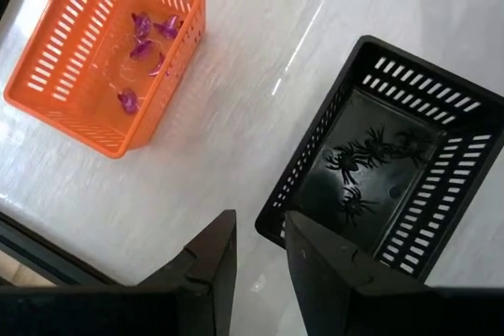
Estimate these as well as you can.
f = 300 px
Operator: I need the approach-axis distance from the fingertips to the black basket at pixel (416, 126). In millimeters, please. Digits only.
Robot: 146
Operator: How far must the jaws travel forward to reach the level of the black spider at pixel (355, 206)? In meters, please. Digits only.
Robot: 0.127
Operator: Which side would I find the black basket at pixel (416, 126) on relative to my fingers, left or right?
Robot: right
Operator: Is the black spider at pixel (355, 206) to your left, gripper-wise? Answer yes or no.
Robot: No
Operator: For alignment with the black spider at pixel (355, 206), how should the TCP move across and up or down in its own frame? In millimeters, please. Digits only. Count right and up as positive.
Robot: (89, -57)
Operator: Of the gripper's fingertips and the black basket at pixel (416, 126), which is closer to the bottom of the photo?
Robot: The gripper's fingertips
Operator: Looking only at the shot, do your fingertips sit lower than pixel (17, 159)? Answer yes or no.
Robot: Yes
